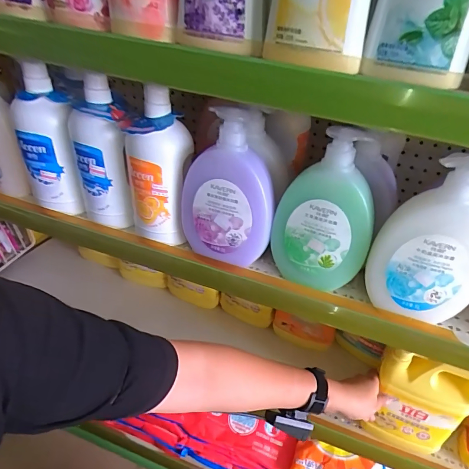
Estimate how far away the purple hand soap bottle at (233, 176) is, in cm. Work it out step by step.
Edges: (242, 109), (217, 260)
Actual size ~ 22.1 cm
Apparent size = sqrt((242 - 217)**2 + (260 - 109)**2) = 153 px
Focal length ~ 360 px
Distance = focal length * actual size / apparent size = 360 * 22.1 / 153 = 52.0 cm
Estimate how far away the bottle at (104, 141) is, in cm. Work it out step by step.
Edges: (96, 72), (105, 226)
Actual size ~ 23.4 cm
Apparent size = sqrt((105 - 96)**2 + (226 - 72)**2) = 154 px
Distance = focal length * actual size / apparent size = 360 * 23.4 / 154 = 54.7 cm
